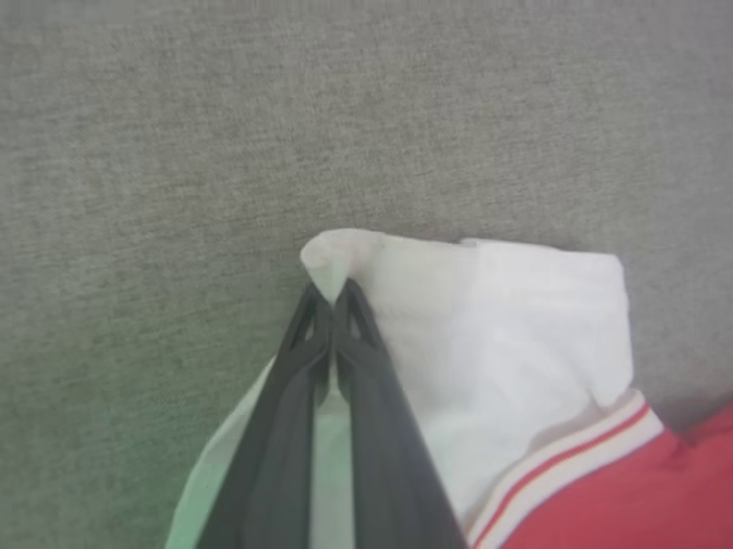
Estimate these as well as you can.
[request] What's the z-distance of point (0,383) from the camera, in cm? Format: JSON
[reply] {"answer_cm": 9.6}
[request] Tell me the distance from the viewpoint to point (53,72). Measure in cm. Format: JSON
[reply] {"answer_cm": 9.9}
[request] Distance of point (714,252) from the lens, in cm? Format: JSON
[reply] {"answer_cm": 16.1}
[request] So how far away from us is point (422,117) in this picture, in cm? Format: JSON
[reply] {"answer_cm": 12.6}
